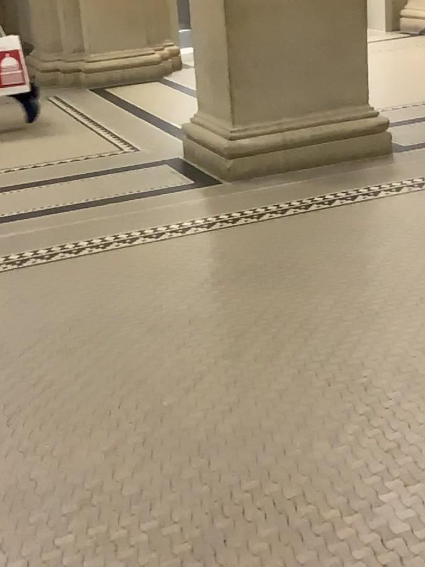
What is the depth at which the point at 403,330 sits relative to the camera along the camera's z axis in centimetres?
332

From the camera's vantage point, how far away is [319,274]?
3.85 meters

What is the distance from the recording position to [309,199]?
4775 millimetres

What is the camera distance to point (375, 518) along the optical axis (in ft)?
7.81

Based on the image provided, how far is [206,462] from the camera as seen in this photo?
2663 mm

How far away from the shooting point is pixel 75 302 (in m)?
3.79

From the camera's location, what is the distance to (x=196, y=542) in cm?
235

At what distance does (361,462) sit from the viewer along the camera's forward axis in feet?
8.55

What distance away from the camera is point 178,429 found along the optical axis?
2.83 meters
